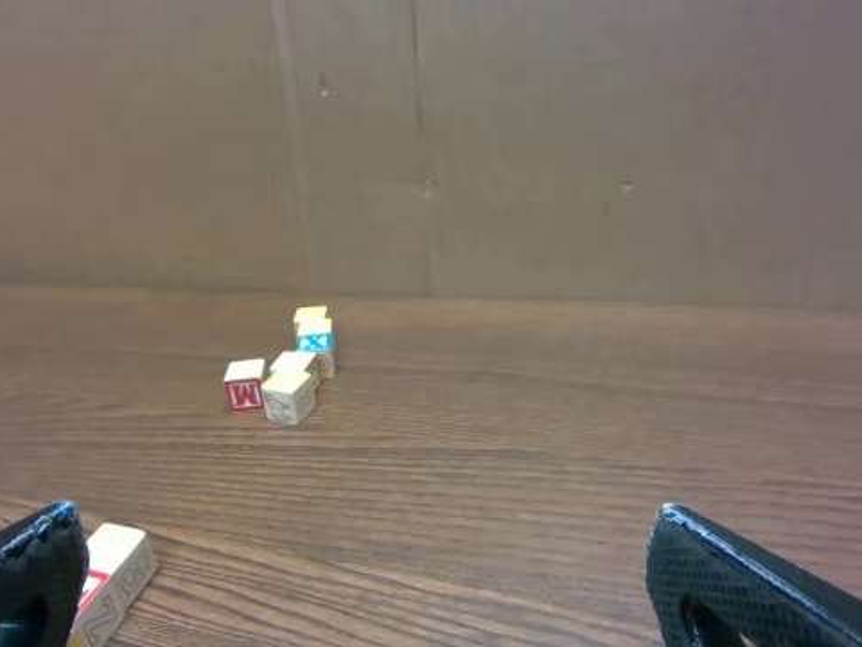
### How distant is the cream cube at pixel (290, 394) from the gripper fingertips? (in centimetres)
35.1 centimetres.

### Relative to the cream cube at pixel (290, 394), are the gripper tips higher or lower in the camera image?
Lower.

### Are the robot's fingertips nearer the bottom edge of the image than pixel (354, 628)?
No.

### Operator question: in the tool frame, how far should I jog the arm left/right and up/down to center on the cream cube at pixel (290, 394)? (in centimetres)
Left 5.7 centimetres, down 16.3 centimetres.

